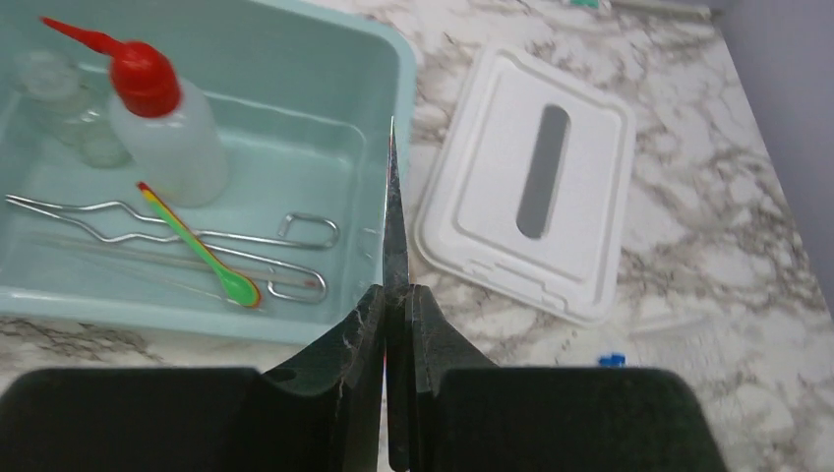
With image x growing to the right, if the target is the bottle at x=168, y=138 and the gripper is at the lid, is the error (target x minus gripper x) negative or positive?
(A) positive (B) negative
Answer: B
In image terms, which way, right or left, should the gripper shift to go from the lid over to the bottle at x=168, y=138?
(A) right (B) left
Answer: B
